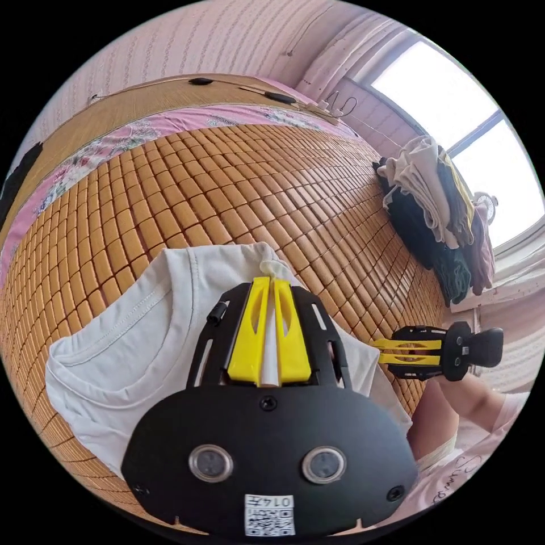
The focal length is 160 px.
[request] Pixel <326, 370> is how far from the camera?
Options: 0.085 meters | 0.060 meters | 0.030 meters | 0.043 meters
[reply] 0.060 meters
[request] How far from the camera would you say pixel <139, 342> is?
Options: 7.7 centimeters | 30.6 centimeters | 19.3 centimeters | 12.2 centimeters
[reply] 12.2 centimeters
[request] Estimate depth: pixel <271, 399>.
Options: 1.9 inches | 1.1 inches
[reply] 1.9 inches
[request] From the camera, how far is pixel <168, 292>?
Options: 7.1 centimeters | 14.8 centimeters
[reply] 14.8 centimeters
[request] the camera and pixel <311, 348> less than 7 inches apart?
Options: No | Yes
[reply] Yes
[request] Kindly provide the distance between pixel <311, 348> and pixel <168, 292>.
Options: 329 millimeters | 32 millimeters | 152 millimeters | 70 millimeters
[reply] 152 millimeters
